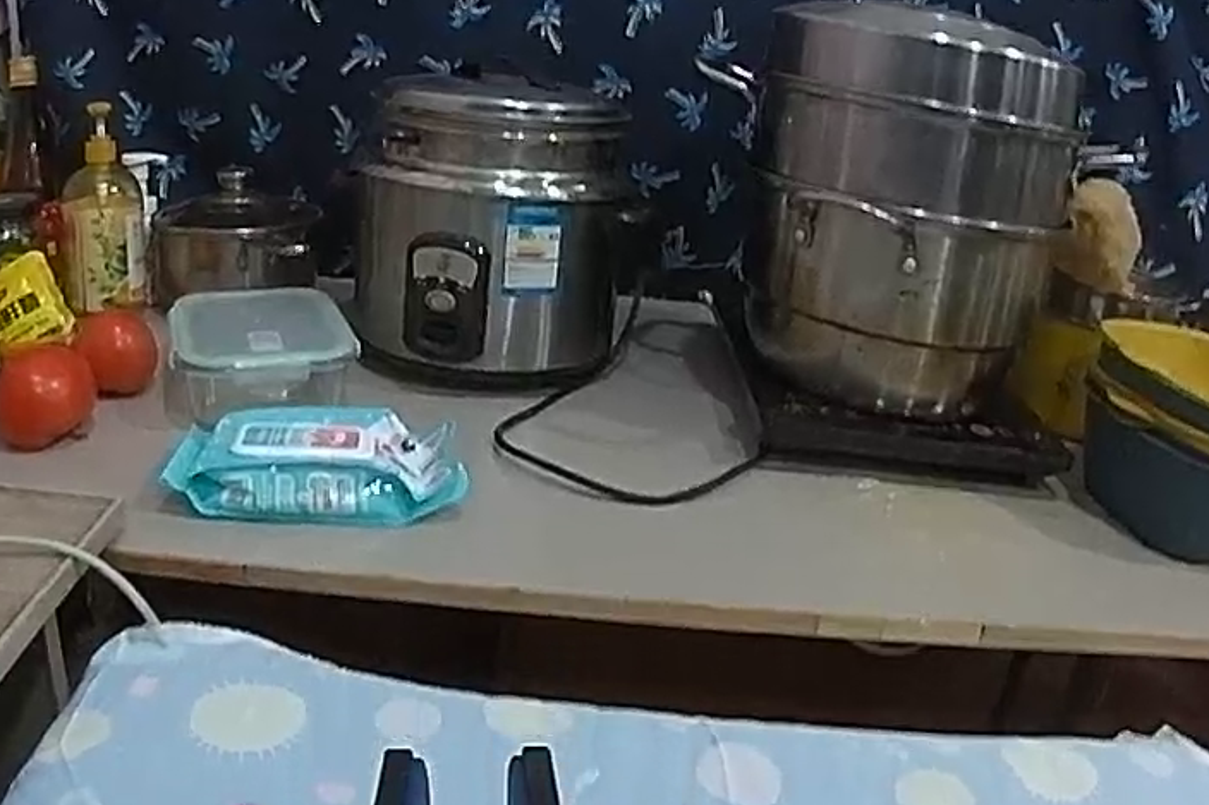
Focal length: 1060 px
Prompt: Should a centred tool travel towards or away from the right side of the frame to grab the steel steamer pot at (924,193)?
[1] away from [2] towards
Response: 2

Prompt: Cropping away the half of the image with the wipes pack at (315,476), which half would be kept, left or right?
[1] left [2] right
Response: 2

